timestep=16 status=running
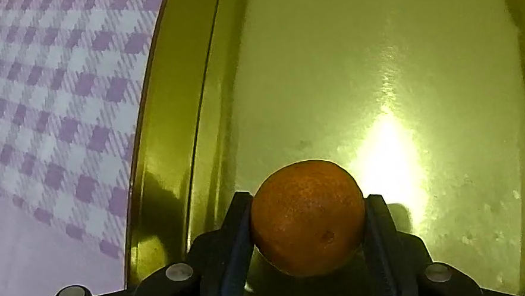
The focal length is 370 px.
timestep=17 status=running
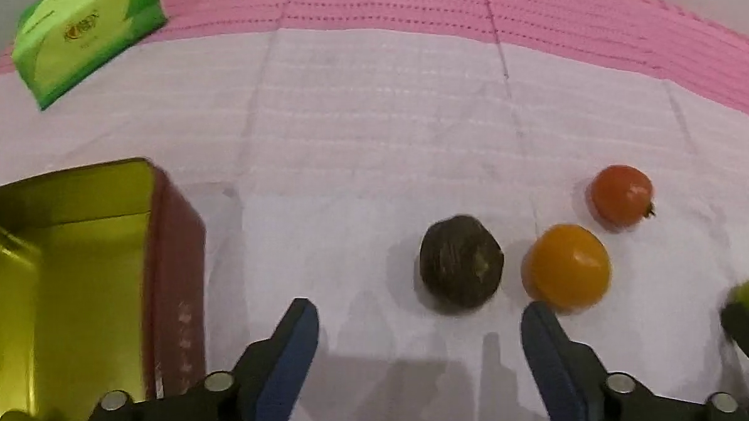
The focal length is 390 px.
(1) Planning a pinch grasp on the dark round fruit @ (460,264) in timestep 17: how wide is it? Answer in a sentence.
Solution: Measured across, the dark round fruit @ (460,264) in timestep 17 comes to 38 mm.
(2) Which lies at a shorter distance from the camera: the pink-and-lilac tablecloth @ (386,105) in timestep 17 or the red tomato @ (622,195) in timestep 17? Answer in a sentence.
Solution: Between the red tomato @ (622,195) in timestep 17 and the pink-and-lilac tablecloth @ (386,105) in timestep 17, the nearer to the camera turns out to be the red tomato.
